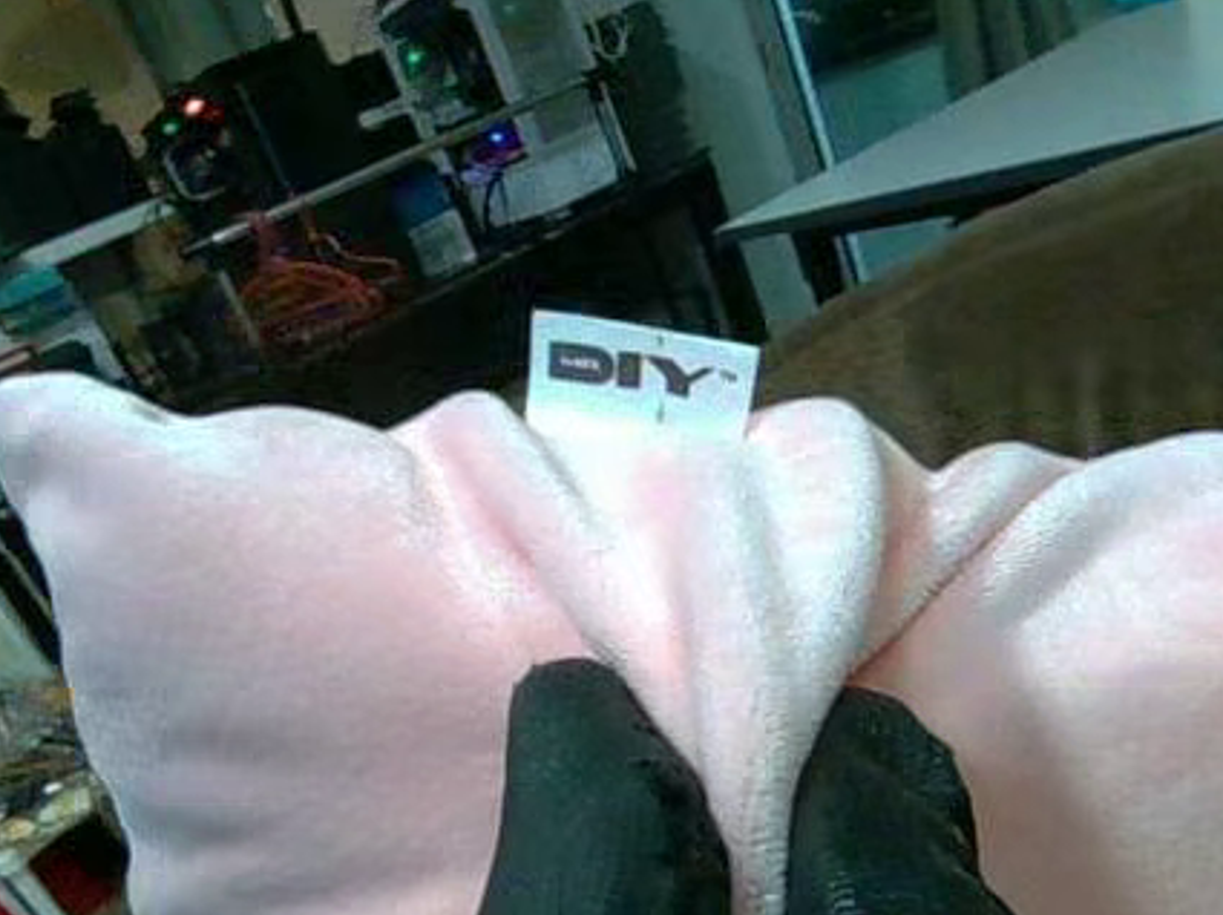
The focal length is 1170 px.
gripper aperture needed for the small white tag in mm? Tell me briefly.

11 mm

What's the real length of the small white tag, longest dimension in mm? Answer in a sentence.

I'd put the small white tag at 24 mm.

